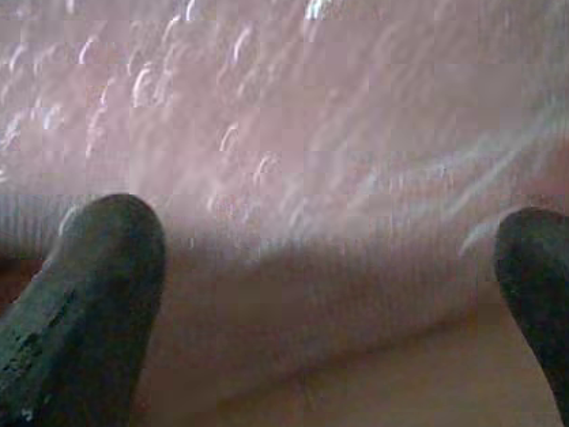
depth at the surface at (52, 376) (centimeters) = 6
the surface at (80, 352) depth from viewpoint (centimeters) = 7
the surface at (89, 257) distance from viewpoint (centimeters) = 8
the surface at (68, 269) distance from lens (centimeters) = 8
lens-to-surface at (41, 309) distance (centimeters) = 7
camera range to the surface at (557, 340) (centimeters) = 8
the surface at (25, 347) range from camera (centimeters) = 6
